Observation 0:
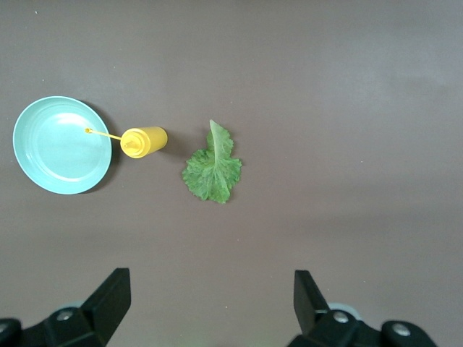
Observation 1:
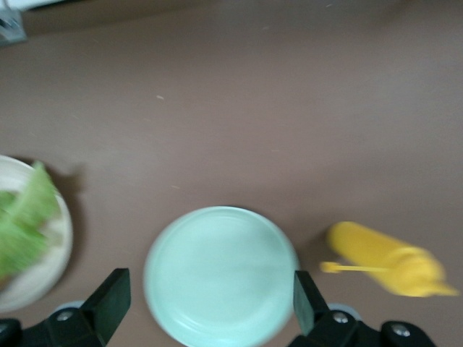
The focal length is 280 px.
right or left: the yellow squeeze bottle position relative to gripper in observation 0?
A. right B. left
B

